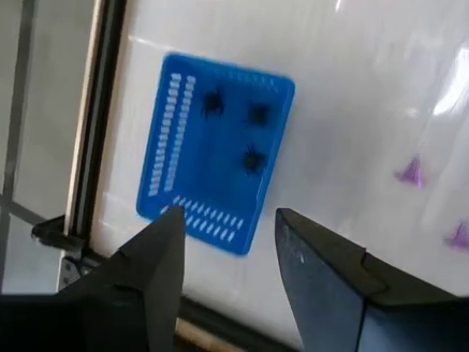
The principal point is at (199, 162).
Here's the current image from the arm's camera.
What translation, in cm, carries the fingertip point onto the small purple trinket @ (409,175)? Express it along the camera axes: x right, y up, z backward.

[16.4, 0.8, -17.6]

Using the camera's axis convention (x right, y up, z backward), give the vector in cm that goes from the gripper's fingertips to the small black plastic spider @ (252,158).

[4.0, 2.3, -22.2]

